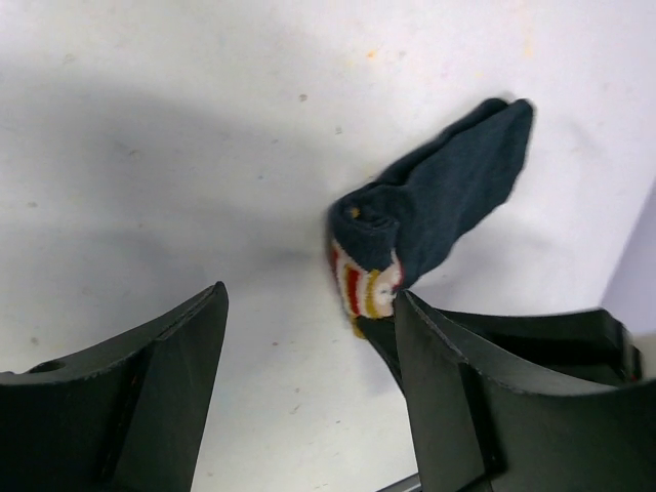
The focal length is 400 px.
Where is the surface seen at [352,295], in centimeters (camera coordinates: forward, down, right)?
(21.1, 2.5, 1.3)

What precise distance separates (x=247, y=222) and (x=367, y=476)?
10.26 inches

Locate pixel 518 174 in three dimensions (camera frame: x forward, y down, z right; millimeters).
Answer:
(291, -54, 140)

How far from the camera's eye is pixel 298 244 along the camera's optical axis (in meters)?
0.20

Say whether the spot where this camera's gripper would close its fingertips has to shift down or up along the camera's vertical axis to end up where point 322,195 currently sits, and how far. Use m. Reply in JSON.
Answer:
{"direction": "up", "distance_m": 0.045}

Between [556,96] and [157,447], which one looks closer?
[157,447]

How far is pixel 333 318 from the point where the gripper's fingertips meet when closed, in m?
0.09

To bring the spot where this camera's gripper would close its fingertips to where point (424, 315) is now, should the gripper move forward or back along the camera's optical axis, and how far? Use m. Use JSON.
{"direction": "back", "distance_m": 0.035}

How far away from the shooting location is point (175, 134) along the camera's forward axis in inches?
5.93

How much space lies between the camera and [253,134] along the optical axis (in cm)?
17.0

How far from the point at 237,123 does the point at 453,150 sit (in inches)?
5.32

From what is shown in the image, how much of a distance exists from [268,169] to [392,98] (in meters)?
0.08

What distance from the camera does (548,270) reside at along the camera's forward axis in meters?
0.42

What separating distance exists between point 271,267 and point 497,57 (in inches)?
7.67

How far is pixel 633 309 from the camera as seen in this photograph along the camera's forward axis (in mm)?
588

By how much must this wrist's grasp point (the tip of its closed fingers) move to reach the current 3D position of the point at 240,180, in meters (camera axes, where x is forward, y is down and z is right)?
(0.024, -0.047, -0.031)

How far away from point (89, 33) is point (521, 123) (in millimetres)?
251

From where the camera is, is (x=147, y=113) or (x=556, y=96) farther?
(x=556, y=96)

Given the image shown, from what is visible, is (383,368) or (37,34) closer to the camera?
(37,34)

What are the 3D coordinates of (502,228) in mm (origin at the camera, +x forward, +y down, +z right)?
(329, -17, 145)

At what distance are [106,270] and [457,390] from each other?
0.13 m

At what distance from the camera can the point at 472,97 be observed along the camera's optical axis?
24.9 cm

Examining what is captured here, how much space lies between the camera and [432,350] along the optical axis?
3.89 inches

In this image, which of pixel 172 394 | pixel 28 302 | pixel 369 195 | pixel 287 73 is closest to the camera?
pixel 172 394

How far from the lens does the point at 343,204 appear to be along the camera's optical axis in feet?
0.68

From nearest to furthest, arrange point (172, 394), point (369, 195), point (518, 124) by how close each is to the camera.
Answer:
point (172, 394) → point (369, 195) → point (518, 124)

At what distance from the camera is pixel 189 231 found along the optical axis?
167 mm
